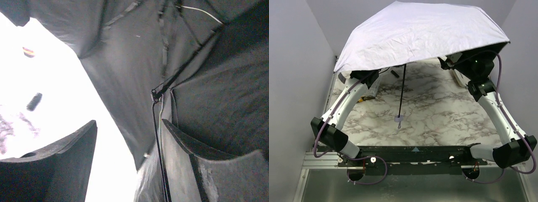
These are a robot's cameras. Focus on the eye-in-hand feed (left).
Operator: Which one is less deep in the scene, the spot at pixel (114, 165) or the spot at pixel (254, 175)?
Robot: It looks like the spot at pixel (254, 175) is nearer.
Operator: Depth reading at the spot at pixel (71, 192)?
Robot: Roughly 8.3 centimeters from the viewpoint.
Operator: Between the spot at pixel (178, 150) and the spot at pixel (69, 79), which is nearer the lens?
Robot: Going with the spot at pixel (178, 150).
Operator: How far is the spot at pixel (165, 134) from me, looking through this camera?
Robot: Depth: 11.6 centimeters.
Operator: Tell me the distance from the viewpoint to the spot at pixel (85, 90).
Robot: It's roughly 71.2 centimeters from the lens.
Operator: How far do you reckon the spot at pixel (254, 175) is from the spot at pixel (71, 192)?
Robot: approx 8.1 centimeters
